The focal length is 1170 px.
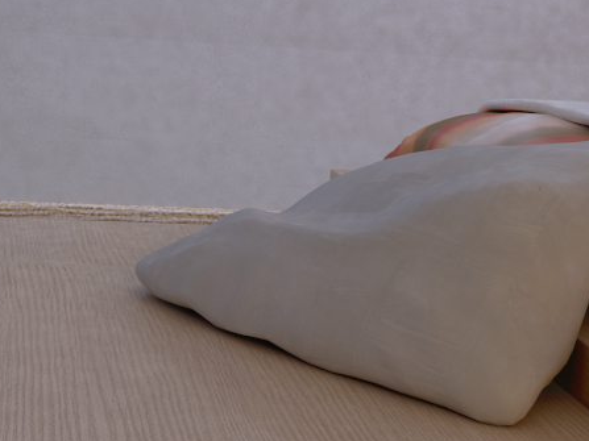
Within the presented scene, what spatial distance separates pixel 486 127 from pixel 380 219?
54cm

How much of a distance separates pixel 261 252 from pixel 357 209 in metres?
0.12

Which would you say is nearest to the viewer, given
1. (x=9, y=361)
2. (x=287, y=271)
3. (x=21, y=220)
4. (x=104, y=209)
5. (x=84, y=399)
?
(x=84, y=399)

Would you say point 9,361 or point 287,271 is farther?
point 287,271

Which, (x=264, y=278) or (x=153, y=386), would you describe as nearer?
(x=153, y=386)

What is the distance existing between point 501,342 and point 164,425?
30cm

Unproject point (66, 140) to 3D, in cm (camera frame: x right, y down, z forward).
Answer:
(-58, -20, 293)

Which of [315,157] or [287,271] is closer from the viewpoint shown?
[287,271]

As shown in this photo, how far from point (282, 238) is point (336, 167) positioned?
6.38 ft

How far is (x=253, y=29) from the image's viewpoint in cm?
298

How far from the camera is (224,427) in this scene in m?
0.94

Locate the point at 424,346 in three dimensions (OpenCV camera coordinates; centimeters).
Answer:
(11, 11, 103)

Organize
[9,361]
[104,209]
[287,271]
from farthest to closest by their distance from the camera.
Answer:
[104,209] > [287,271] > [9,361]

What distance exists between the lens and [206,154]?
9.92ft

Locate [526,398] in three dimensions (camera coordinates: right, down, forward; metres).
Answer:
(0.19, 0.15, 1.00)

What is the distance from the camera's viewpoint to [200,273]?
3.96ft

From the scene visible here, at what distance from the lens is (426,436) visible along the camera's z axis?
0.97 m

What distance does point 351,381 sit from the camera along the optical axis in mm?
1081

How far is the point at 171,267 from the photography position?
124 centimetres

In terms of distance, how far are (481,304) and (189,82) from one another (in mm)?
2032

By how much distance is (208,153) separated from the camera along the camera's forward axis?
9.93 feet

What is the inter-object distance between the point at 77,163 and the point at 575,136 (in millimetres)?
1695

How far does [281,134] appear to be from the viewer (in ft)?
10.0
